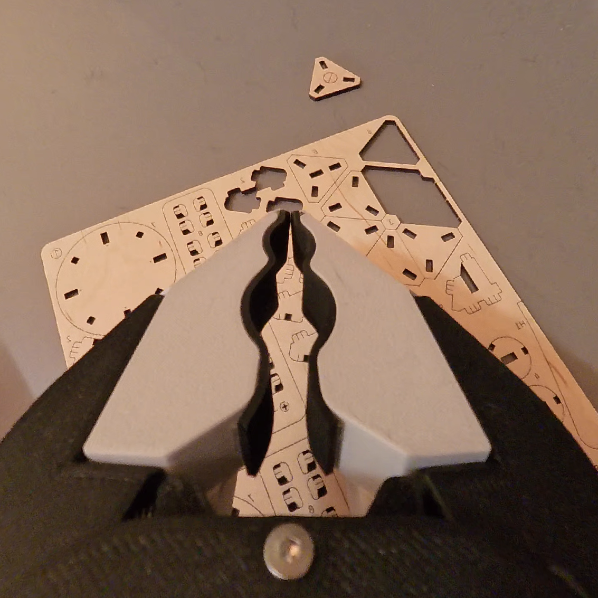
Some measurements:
How far off is the point at column 353, row 122 from whoever took this picture in centimetres? A rough figure will do. Digits only.
22
Which is closer: the point at column 447, row 397, the point at column 430, row 174?
point at column 447, row 397
For the point at column 253, row 44 and the point at column 269, row 209, which is farther from the camera?
point at column 253, row 44
Please determine how far apart the point at column 269, row 209 and the point at column 447, row 397 are. [centimetres] A rough figure will do. Digits only.
15
Say the depth of the point at column 92, row 51. [centimetres] A rough figure will do. Digits only.
23
What's the distance from my viewpoint to the point at column 192, row 126 in centimetres? A rough figure will do. Digits only.
22
Measure the straight-line distance from the point at column 253, row 44 to the point at column 92, row 51. [centimetres] A rough figure will do. Digits only.
9
